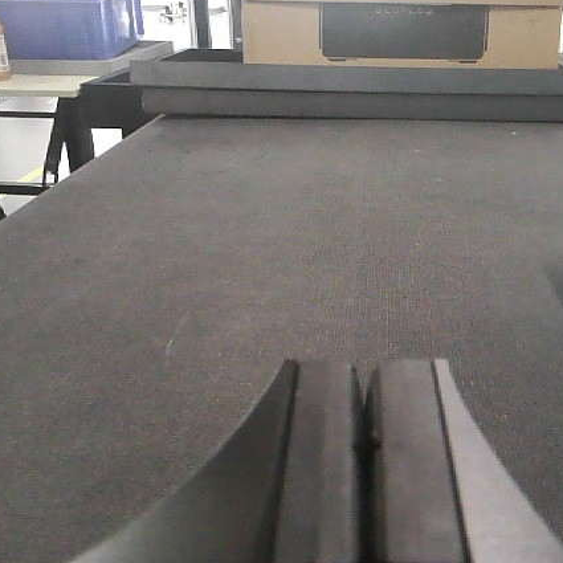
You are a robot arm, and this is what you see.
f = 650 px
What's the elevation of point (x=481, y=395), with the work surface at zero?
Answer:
0.0 inches
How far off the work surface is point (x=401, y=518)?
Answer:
6.6 inches
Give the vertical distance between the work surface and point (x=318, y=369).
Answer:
6.6 inches
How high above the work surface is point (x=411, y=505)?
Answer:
6.6 inches
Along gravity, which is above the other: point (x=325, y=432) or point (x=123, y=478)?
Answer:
Point (x=325, y=432)
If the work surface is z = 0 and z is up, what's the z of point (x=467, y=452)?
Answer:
6.6 inches
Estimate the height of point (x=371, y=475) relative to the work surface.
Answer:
6.6 inches
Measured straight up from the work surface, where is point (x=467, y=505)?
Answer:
6.6 inches
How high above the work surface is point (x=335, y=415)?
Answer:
6.6 inches
